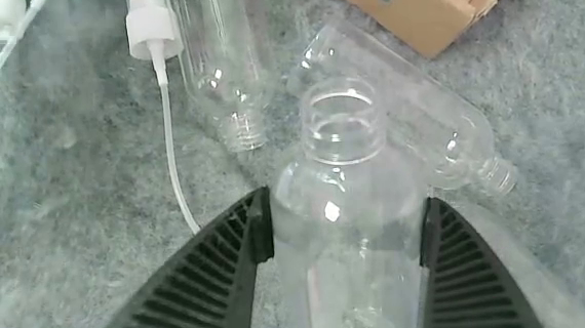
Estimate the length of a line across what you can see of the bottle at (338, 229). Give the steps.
True span ≈ 4.1 cm
Opposite edges: (274, 229), (420, 229)
Apparent span = 420 - 274 = 146 px
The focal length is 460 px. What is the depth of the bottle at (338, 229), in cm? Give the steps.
Depth = focal length × true span / apparent span = 460 × 4.1 / 146 = 12.9 cm
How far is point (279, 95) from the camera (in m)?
0.232
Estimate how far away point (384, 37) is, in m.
0.245
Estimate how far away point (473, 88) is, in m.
0.248
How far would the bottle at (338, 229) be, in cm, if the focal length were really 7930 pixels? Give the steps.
Depth = focal length × true span / apparent span = 7930 × 4.1 / 146 = 222.7 cm
